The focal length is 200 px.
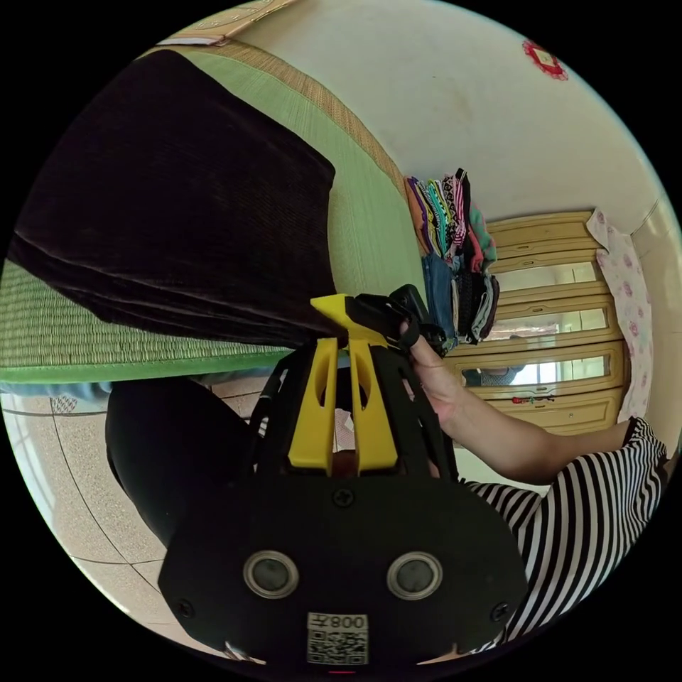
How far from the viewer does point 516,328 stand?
161.2cm

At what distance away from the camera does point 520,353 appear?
1.60 metres

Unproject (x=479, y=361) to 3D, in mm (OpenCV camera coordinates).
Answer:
(1466, 140, 1887)

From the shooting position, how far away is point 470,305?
57.15 inches

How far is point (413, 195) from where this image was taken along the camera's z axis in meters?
1.08

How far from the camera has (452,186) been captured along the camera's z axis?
969 mm

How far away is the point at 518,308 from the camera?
5.144ft

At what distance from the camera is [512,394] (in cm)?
165.0

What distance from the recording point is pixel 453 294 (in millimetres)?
1472

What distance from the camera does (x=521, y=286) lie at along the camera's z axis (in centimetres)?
153.3

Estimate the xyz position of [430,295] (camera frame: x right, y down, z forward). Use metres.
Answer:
(0.492, -0.303, 1.063)

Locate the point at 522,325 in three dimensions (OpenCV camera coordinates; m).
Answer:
(1.825, -0.239, 1.567)
